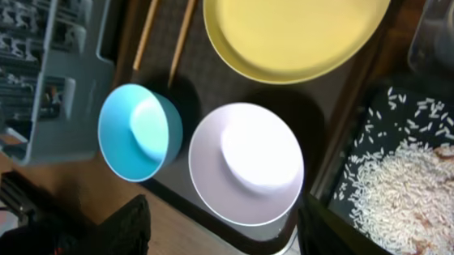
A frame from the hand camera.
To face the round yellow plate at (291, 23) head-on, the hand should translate 8 centimeters right and 5 centimeters up.
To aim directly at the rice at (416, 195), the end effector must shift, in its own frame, down.
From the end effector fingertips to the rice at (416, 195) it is 21 centimeters.
